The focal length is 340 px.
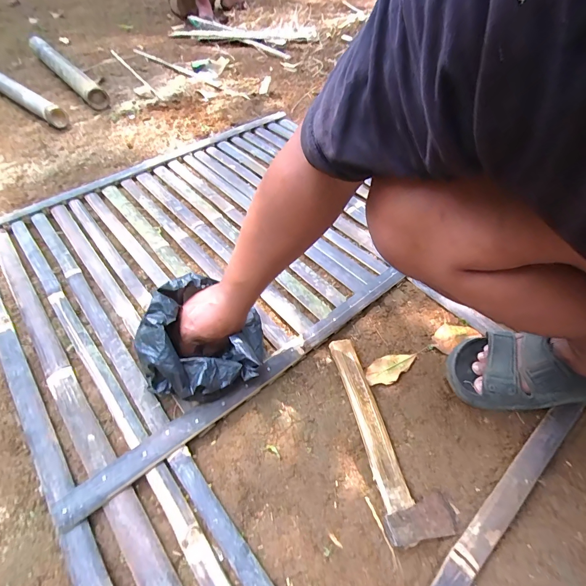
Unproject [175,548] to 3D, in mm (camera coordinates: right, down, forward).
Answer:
(-134, 292, 385)

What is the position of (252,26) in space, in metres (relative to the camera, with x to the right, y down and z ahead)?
(-0.206, -1.366, 1.726)

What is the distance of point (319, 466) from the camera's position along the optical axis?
0.445m

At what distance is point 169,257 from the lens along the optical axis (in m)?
0.674

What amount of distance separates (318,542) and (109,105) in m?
1.376

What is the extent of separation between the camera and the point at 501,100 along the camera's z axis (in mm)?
150

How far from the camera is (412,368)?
0.535m

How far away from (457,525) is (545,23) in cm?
48.5

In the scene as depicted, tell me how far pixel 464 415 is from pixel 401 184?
0.383m

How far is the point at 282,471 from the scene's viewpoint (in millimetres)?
441

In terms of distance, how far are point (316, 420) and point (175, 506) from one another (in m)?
0.205

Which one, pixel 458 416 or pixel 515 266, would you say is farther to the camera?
pixel 458 416

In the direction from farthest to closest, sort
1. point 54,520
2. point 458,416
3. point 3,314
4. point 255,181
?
point 255,181
point 3,314
point 458,416
point 54,520

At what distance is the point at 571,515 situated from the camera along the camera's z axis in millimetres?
415

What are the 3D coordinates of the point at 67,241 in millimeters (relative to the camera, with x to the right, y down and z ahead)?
(-481, -109, 719)

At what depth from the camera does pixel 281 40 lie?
1574 mm

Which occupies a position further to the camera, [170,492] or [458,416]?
[458,416]

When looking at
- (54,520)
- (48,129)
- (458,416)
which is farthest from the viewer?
(48,129)

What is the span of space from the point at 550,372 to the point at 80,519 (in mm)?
622

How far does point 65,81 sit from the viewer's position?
4.090ft

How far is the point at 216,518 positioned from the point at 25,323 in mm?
464

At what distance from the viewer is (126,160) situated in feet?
3.096

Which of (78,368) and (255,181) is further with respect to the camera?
(255,181)
